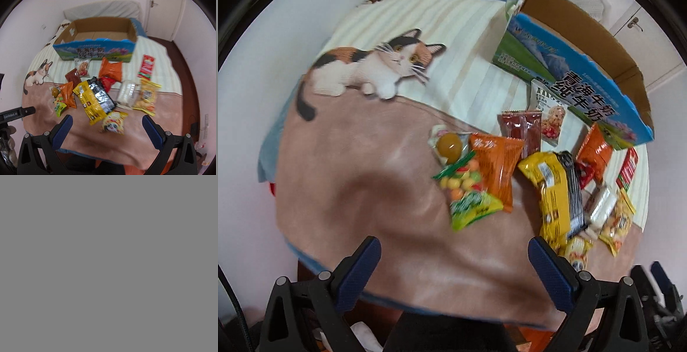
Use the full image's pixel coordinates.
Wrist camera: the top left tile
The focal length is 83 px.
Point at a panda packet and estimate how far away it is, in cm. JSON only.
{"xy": [114, 123], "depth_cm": 26.6}
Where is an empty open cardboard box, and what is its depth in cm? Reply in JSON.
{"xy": [101, 36], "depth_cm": 42.4}
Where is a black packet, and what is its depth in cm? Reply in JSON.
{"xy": [102, 94], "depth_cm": 31.1}
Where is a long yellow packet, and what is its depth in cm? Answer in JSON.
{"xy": [92, 102], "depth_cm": 30.1}
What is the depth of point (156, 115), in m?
0.280
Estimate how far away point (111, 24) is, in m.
0.391
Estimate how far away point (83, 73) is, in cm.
34.8
